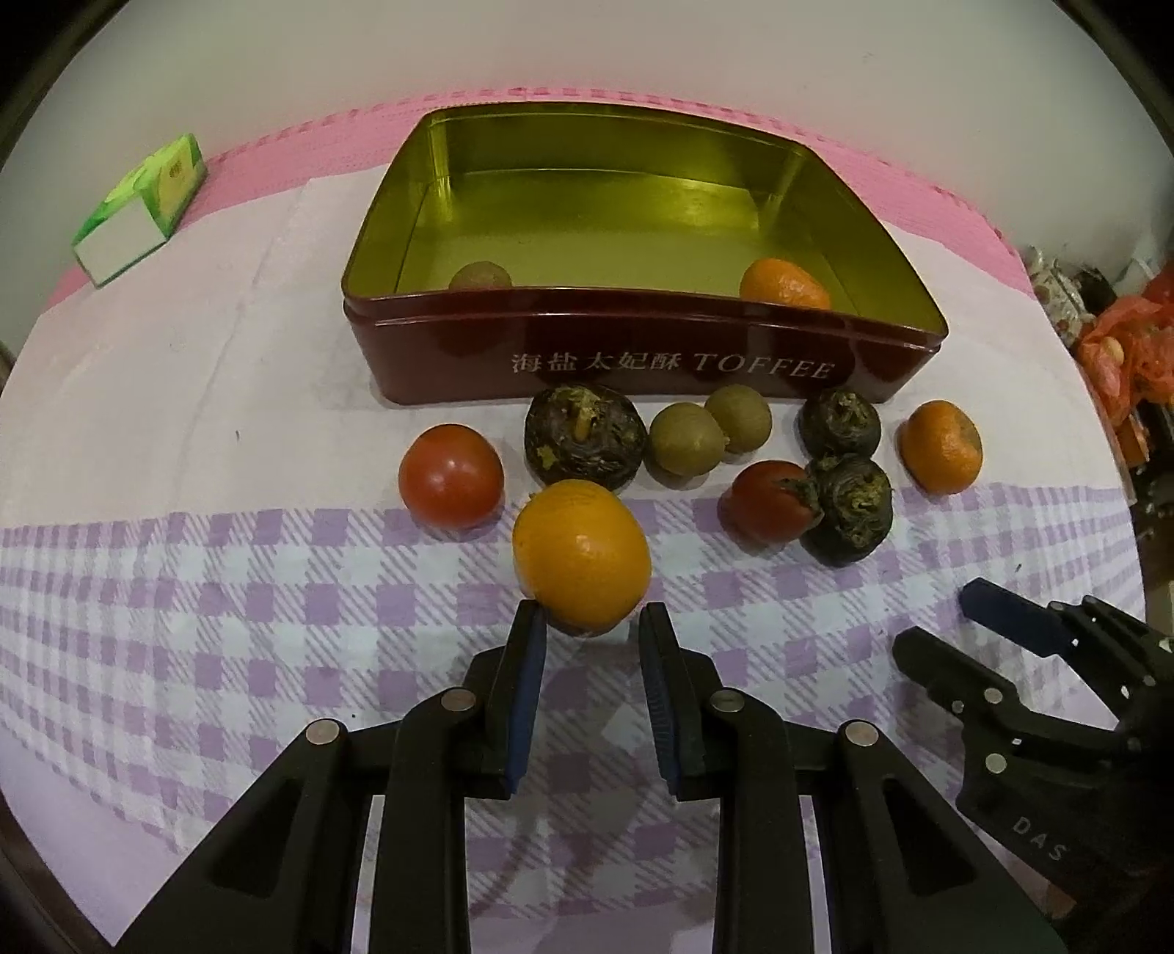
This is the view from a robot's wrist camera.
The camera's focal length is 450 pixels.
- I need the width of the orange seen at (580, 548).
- approximately 0.039 m
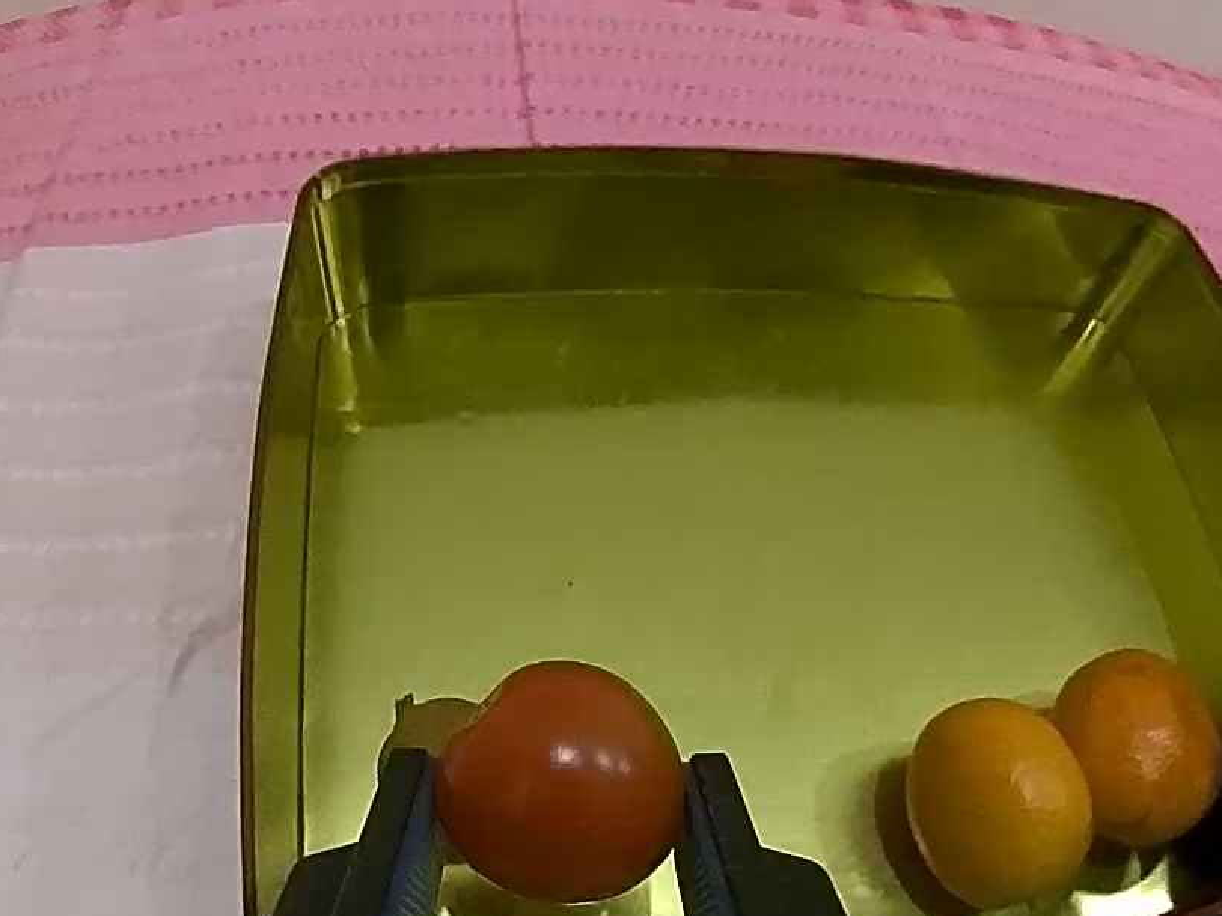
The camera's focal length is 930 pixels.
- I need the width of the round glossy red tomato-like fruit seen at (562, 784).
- approximately 0.029 m
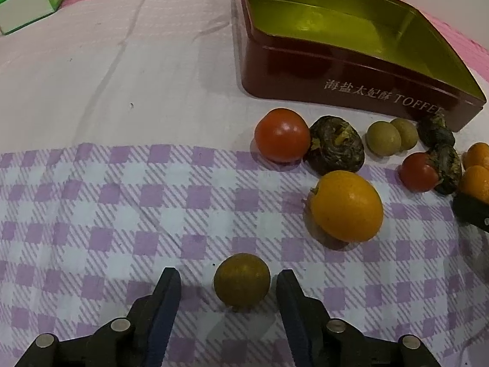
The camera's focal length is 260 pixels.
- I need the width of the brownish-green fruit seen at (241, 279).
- approximately 0.025 m
